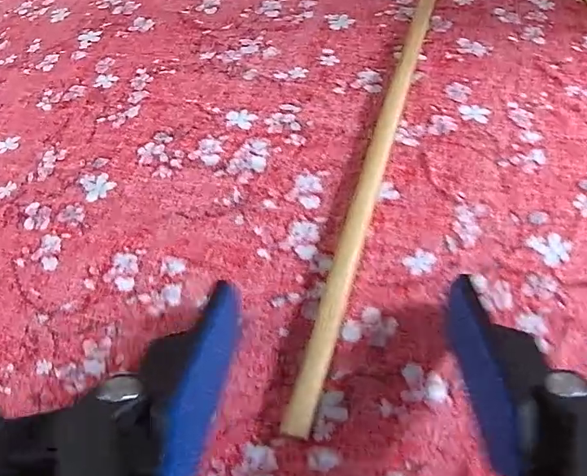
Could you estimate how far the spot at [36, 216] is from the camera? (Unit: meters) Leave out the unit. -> 0.153
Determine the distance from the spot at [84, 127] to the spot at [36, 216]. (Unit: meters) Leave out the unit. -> 0.040
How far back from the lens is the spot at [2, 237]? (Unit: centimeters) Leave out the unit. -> 15.1
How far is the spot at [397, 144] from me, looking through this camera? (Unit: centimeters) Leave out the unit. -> 15.5
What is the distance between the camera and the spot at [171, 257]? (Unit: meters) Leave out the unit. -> 0.142
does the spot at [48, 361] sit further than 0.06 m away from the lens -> yes
